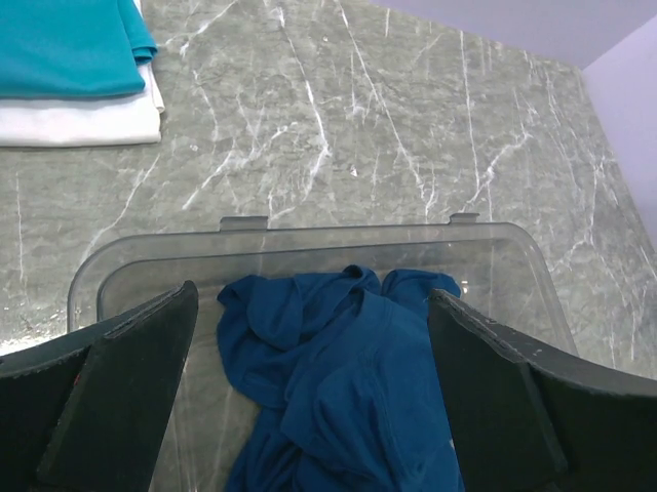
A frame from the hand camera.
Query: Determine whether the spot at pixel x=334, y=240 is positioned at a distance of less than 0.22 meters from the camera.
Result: nope
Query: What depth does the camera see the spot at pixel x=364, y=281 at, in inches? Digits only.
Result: 14.5
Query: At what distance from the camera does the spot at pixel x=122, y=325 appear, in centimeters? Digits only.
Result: 10.1
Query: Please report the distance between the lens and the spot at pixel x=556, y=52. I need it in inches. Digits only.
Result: 30.4
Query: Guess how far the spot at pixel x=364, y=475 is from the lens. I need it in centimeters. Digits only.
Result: 26.7
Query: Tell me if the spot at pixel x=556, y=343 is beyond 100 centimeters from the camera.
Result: nope
